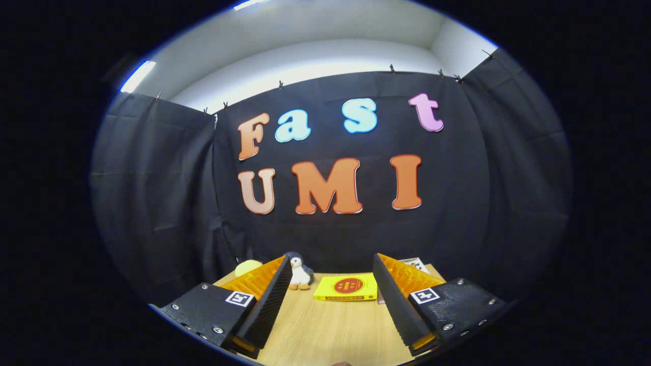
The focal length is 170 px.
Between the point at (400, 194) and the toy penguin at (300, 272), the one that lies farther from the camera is the point at (400, 194).
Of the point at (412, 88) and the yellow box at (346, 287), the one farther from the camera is the point at (412, 88).
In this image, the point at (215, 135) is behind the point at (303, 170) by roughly 20.3 cm.
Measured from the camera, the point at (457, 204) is 72.2 cm away.
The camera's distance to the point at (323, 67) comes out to 95.8 cm.
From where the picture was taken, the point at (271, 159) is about 96.5 cm away.
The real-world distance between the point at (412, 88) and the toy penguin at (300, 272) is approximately 134.4 cm.
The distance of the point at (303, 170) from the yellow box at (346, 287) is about 69.9 cm.
